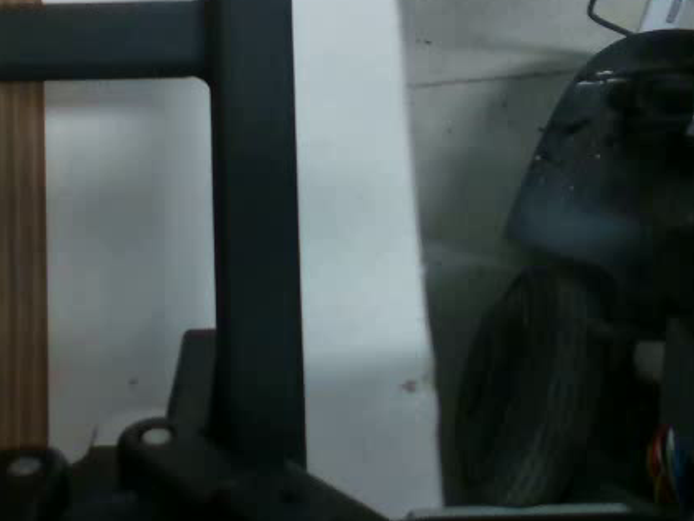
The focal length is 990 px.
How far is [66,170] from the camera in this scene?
239 mm

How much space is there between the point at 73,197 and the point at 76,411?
0.052 meters

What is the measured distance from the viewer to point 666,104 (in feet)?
2.062

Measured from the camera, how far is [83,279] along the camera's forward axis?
237mm

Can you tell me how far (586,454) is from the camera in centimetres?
63.1

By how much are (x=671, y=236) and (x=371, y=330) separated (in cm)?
43.6

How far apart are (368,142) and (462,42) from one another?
1.858 ft

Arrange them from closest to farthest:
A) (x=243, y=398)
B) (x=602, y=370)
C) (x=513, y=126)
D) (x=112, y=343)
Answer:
(x=243, y=398), (x=112, y=343), (x=602, y=370), (x=513, y=126)

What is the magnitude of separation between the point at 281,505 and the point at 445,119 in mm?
683

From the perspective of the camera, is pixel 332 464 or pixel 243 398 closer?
pixel 243 398

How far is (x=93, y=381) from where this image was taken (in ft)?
0.775

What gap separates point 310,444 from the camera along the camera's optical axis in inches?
9.36

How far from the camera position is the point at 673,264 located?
629 mm

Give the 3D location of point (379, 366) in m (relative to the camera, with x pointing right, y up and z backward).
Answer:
(0.008, -0.026, -0.241)

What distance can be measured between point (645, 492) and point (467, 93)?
322 millimetres

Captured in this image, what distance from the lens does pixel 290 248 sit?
0.551 feet

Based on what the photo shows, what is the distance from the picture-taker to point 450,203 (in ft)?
2.547

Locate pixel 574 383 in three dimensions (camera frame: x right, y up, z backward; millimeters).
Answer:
(138, -75, -620)

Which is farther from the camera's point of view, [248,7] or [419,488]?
[419,488]

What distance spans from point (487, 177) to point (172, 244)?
56.6cm

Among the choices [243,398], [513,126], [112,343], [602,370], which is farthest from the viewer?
[513,126]

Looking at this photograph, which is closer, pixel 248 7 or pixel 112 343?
pixel 248 7

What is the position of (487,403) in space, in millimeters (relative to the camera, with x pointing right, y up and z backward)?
(95, -97, -688)
